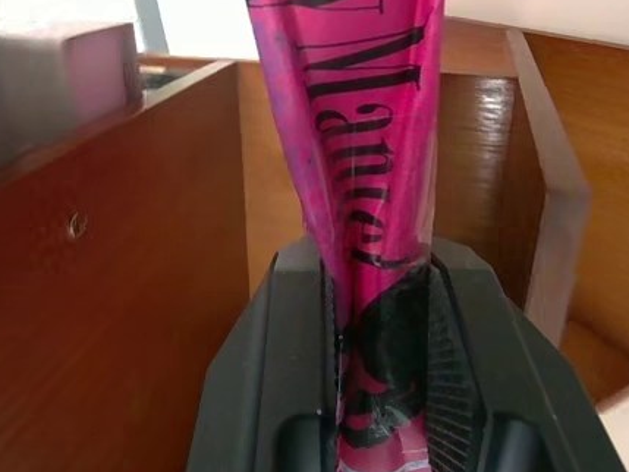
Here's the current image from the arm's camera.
**Question:** If I'm looking through this camera, how far away is point column 525, row 339?
A: 6.9 centimetres
B: 53.8 centimetres
C: 13.7 centimetres
D: 27.2 centimetres
**Answer:** A: 6.9 centimetres

**Question:** If I'm looking through this camera, how far away is point column 34, row 210?
A: 13.0 centimetres
B: 26.9 centimetres
**Answer:** A: 13.0 centimetres

**Question:** If I'm looking through this camera, how far away is point column 38, row 59?
A: 5.1 centimetres
B: 8.4 centimetres
C: 13.9 centimetres
D: 3.1 centimetres
**Answer:** C: 13.9 centimetres

**Question:** If I'm looking through this camera, how far away is point column 522, row 348?
A: 11.8 centimetres
B: 6.8 centimetres
**Answer:** B: 6.8 centimetres

**Question:** If I'm looking through this camera, how far away is point column 431, row 352?
A: 3.9 centimetres
B: 8.1 centimetres
**Answer:** B: 8.1 centimetres

**Question:** If I'm looking through this camera, how far away is point column 508, row 317?
A: 12.5 centimetres
B: 7.2 centimetres
C: 21.7 centimetres
D: 4.2 centimetres
**Answer:** B: 7.2 centimetres

